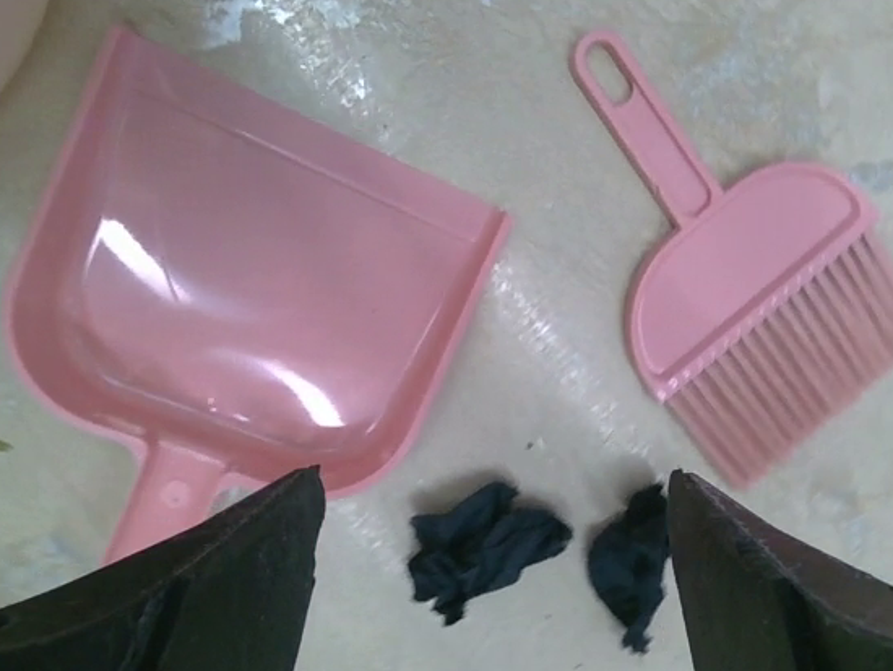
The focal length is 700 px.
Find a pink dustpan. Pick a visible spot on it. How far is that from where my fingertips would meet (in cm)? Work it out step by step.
Where the fingertips would meet: pixel (494, 486), depth ≈ 14.8 cm
Pink dustpan: pixel (250, 268), depth ≈ 25.6 cm
Forward = object depth − fingertip depth = 25.6 − 14.8 = 10.8 cm
Right of the fingertips ≈ -9.6 cm
Down from the fingertips ≈ -6.2 cm
Total distance = √(forward² + right² + down²) = √(10.8² + (-9.6)² + (-6.2)²) = 15.7 cm
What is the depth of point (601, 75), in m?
0.265
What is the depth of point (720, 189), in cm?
28.1
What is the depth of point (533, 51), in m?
0.258
